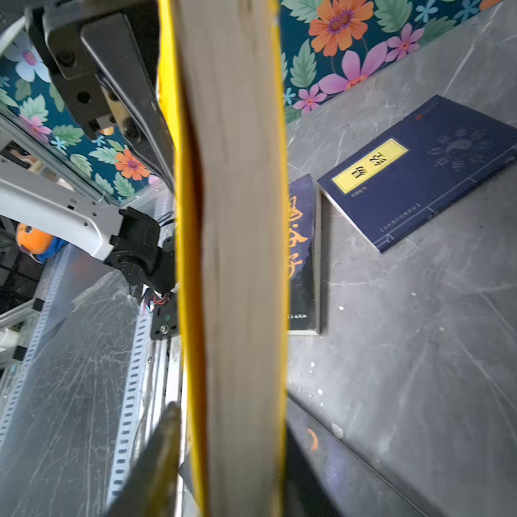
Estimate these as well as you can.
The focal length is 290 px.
Wrist camera up/down from the gripper's centerline toward the navy book at (446, 147) - up
the navy book at (446, 147) left-right relation to gripper - right
the navy book at (446, 147) forward offset from the gripper tips along the gripper's pointing direction - 300mm
